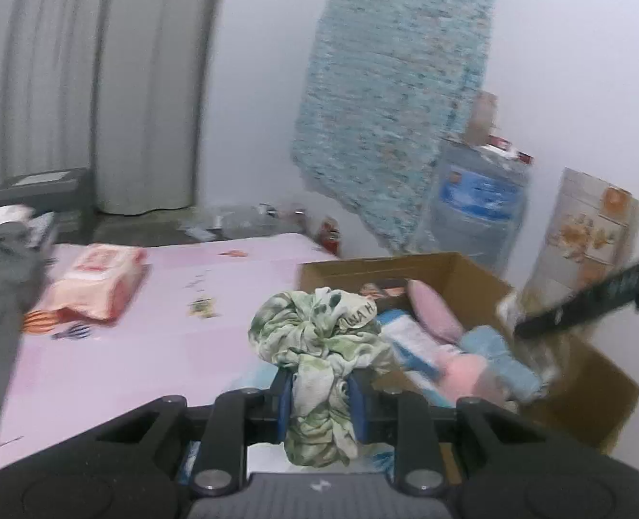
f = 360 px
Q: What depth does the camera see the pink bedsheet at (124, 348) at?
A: The camera is 414 mm from the pink bedsheet at (124, 348).
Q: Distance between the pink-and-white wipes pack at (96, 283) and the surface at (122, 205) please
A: Around 2060 mm.
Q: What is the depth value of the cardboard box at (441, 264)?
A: Approximately 568 mm.
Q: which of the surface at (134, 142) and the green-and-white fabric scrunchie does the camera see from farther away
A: The farther one is the surface at (134, 142).
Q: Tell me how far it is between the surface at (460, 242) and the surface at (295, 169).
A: Close to 1541 mm.
